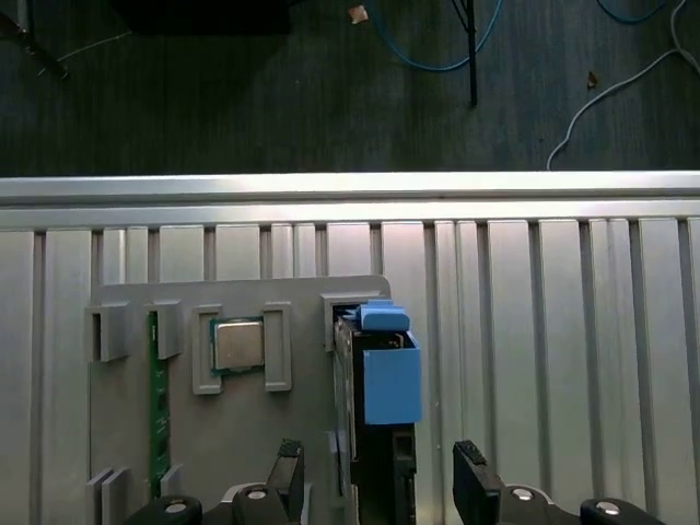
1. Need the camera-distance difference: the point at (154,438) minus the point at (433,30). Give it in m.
-0.923 metres
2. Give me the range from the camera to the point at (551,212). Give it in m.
0.324 metres
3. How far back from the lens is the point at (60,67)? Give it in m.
1.102 metres
